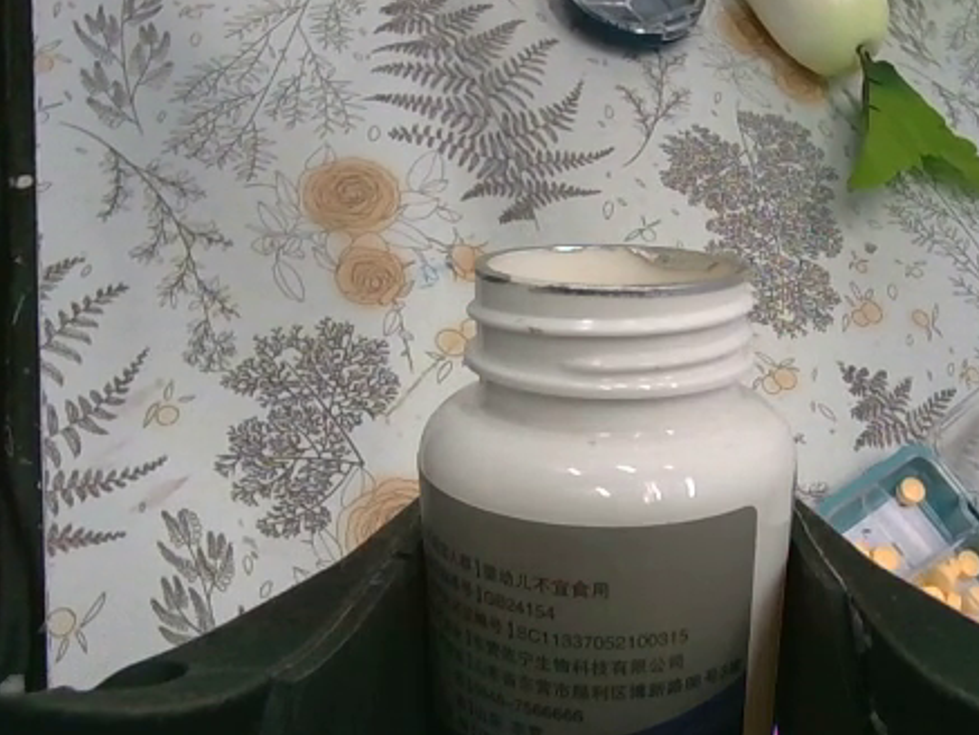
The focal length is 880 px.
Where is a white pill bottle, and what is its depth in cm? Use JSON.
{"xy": [605, 485], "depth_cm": 9.7}
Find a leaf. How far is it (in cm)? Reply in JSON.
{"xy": [910, 137], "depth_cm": 39.7}
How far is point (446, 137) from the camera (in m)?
0.385
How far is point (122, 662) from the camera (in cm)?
26.0
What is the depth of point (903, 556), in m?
0.332
